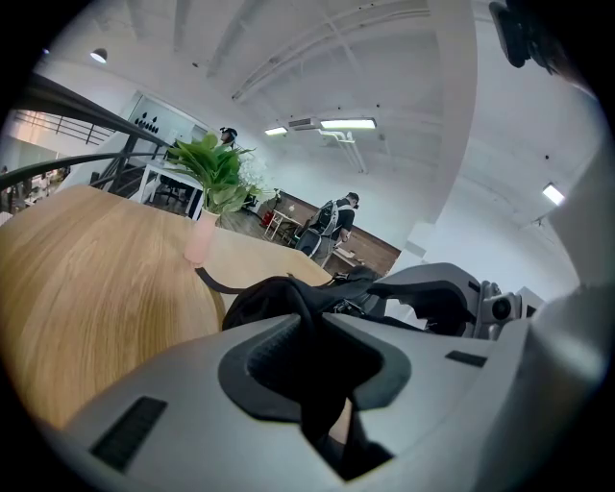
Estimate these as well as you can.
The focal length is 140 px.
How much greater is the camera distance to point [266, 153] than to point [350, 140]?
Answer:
approximately 2.52 meters
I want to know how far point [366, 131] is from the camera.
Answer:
approximately 2.41 meters
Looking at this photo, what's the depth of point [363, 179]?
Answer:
approximately 3.28 meters
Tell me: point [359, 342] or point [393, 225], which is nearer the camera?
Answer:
point [359, 342]
